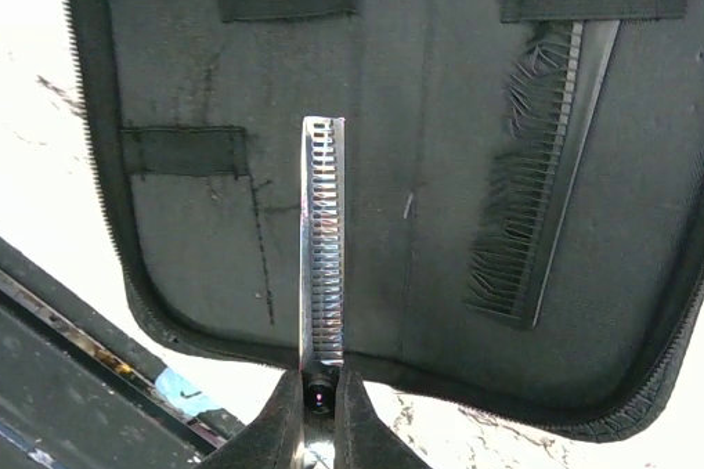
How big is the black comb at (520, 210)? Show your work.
True size ≈ 8.5 cm
Endpoints: (492, 314), (572, 22)
Size in the image = √((572 − 492)² + (314 − 22)²) = 303 px
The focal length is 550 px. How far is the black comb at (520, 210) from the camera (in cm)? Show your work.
Depth = focal length × true size ÷ size in the image = 550 × 8.5 ÷ 303 = 15.4 cm
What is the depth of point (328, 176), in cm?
13.6
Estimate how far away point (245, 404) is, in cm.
23.3
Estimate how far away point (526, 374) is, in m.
0.177
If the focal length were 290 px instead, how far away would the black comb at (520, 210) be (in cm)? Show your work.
Depth = focal length × true size ÷ size in the image = 290 × 8.5 ÷ 303 = 8.1 cm
